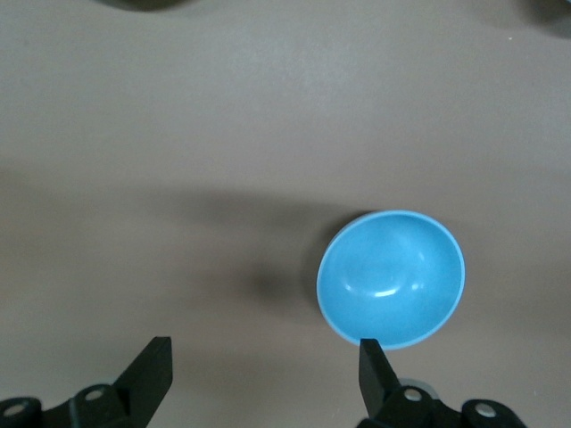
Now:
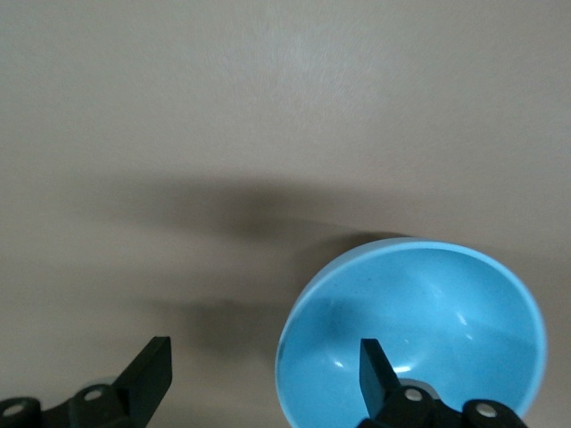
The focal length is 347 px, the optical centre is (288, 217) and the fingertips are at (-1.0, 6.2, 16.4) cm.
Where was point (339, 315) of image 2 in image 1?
[350, 261]
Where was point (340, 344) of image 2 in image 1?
[351, 278]
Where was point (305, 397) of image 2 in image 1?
[332, 305]
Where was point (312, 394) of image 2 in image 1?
[336, 305]
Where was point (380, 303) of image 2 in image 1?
[374, 253]
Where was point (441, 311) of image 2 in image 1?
[410, 256]
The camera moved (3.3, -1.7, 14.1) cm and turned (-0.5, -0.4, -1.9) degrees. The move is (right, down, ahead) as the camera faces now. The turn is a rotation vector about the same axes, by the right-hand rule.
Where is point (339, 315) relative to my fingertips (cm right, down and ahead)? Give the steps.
Match in image 1: (350, 261)
Lens distortion: small
With the camera's turn undone = (350, 261) rotated by (0.5, 0.4, 1.9) degrees = (351, 260)
Shift in y = 260 - 315 = -55 px
Pixels from centre = 260 - 217 = 43 px
Depth = (focal length × move down - pixels from centre × move ahead) / shift = (347 × (-1.7) - 43 × 14.1) / (-55) = (-589.9 - 606.3) / (-55) = -1196.2 / (-55) = 21.7 cm
Right of the camera = (x - centre x) × depth / focal length = (339 - 288) × 21.7 / 347 = 3.2 cm
Down from the camera = (y - centre y) × depth / focal length = (315 - 217) × 21.7 / 347 = 6.1 cm
From the fingertips = (right, down, depth) - fingertips = (3.2, 6.1, 21.7) - (-1.0, 6.2, 16.4) = (4.2, -0.1, 5.3) cm
Between the fingers? no
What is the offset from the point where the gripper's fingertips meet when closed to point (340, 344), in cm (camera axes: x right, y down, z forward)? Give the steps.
Match in image 1: (351, 278)
Lens distortion: small
With the camera's turn undone = (351, 278) rotated by (0.5, 0.4, 1.9) degrees = (351, 277)
Shift in y = 277 - 344 = -67 px
Pixels from centre = 277 - 217 = 60 px
Depth = (focal length × move down - pixels from centre × move ahead) / shift = (347 × (-1.7) - 60 × 14.1) / (-67) = (-589.9 - 846) / (-67) = -1435.9 / (-67) = 21.4 cm
Right of the camera = (x - centre x) × depth / focal length = (340 - 288) × 21.4 / 347 = 3.2 cm
Down from the camera = (y - centre y) × depth / focal length = (344 - 217) × 21.4 / 347 = 7.8 cm
From the fingertips = (right, down, depth) - fingertips = (3.2, 7.8, 21.4) - (-1.0, 6.2, 16.4) = (4.2, 1.6, 5.0) cm
Between the fingers? no
